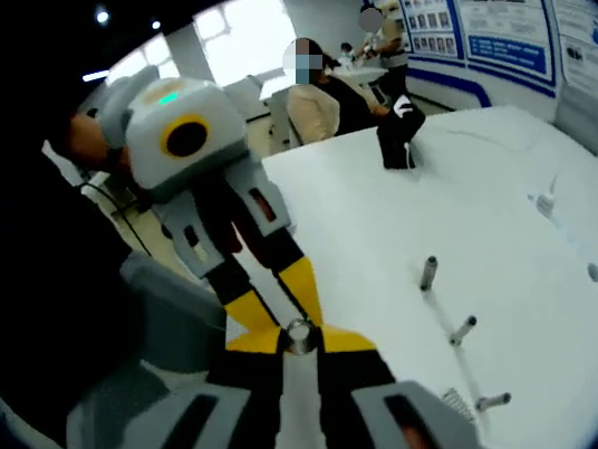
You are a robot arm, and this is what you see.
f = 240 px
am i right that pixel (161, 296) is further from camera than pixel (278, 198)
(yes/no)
yes
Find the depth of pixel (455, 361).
The estimated depth of pixel (455, 361) from the camera is 18.1 cm.
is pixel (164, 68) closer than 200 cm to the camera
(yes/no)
no
